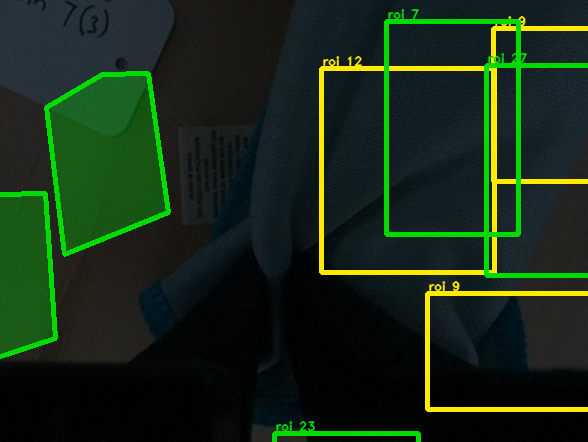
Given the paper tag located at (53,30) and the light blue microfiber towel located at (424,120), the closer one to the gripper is the light blue microfiber towel.
